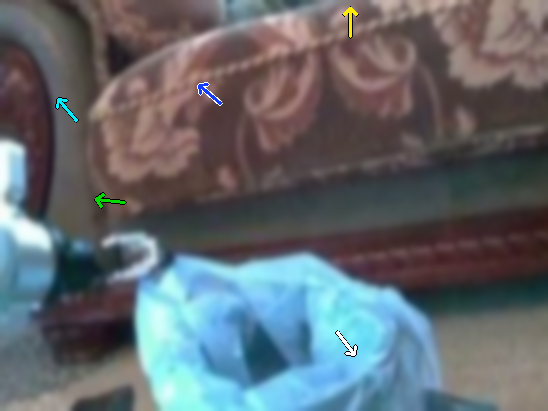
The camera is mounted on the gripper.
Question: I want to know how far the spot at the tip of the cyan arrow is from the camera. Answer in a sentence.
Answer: The scene depth at the spot at the tip of the cyan arrow is 119 cm.

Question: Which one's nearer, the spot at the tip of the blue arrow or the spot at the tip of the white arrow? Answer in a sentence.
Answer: Checking the spot at the tip of the blue arrow against the spot at the tip of the white arrow, the one with less depth is the spot at the tip of the white arrow.

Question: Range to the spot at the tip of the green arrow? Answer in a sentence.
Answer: The depth of the spot at the tip of the green arrow is 121 cm.

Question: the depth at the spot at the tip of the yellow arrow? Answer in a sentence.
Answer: In this image, the depth of the spot at the tip of the yellow arrow is roughly 101 cm.

